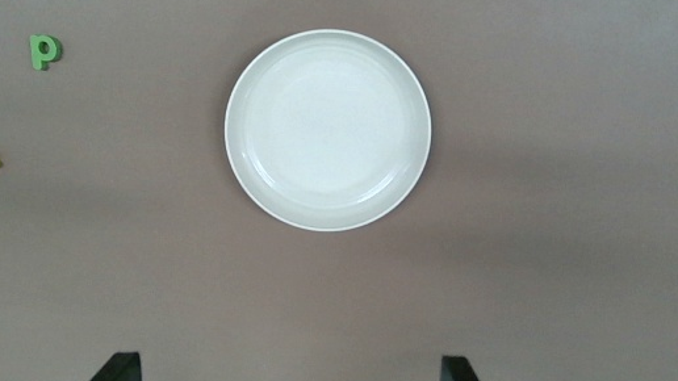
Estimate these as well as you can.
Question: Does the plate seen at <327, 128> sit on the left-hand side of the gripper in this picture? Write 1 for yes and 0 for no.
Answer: 0

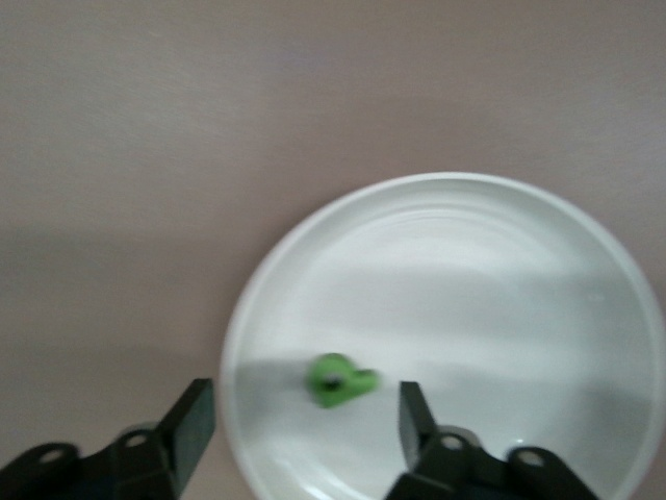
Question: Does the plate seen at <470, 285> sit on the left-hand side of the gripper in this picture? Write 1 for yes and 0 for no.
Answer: 0

